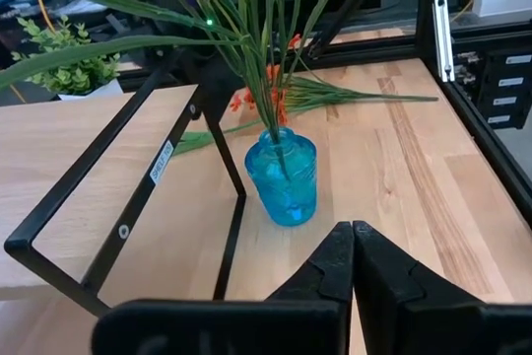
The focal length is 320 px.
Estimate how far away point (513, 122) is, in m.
0.71
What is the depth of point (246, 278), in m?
0.31
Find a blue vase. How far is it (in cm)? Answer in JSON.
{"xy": [282, 178], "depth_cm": 29.9}
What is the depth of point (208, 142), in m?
0.48
